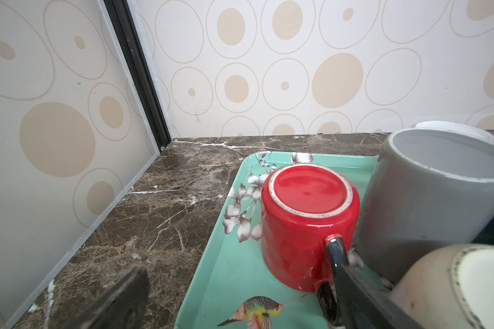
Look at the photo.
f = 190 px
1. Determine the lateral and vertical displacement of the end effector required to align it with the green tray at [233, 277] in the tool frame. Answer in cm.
0.9 cm left and 9.6 cm down
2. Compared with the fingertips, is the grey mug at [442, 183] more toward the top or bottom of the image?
top
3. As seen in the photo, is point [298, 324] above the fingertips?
no
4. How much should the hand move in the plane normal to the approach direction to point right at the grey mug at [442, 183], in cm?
13.9 cm right and 2.2 cm up
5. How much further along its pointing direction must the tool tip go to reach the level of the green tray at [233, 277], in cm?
about 7.0 cm
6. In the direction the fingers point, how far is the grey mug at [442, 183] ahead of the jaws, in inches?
about 2.0 in
